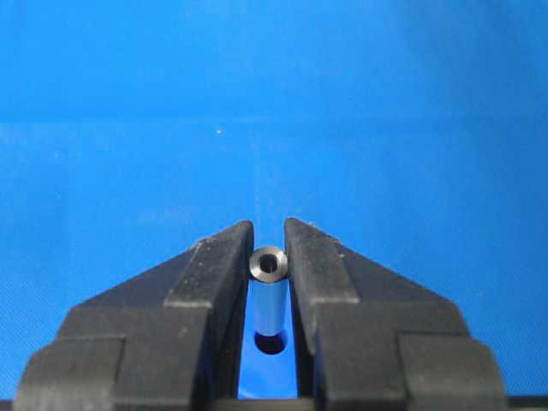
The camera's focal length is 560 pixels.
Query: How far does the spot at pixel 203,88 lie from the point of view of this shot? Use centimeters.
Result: 33.3
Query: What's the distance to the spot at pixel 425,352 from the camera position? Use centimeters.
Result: 7.4
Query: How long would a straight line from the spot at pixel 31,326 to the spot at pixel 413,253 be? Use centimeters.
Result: 19.0
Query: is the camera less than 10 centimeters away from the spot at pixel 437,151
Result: no
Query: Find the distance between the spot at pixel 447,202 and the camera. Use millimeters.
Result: 307
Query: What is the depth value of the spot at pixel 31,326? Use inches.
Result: 10.0
